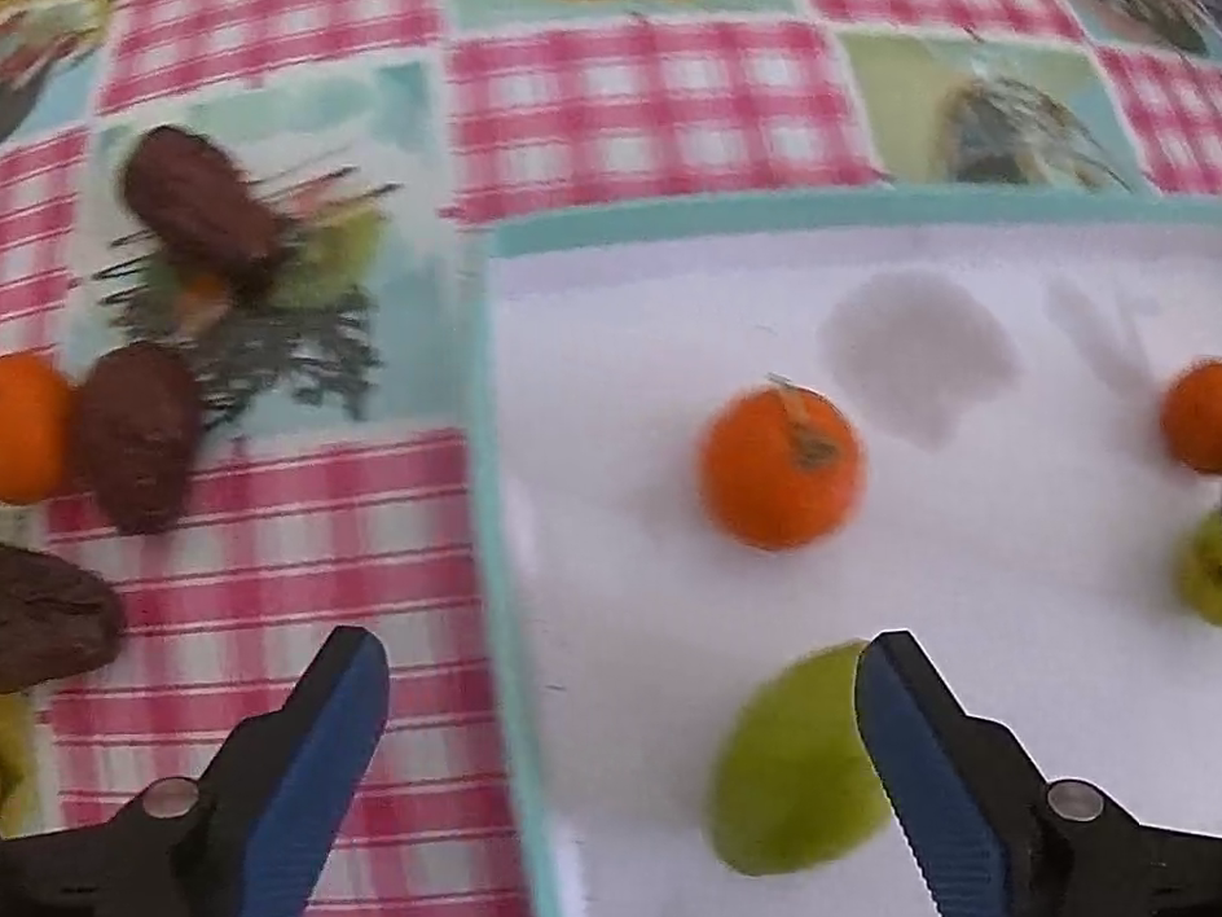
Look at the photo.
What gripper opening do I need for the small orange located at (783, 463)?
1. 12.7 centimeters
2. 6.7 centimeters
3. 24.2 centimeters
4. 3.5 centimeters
4
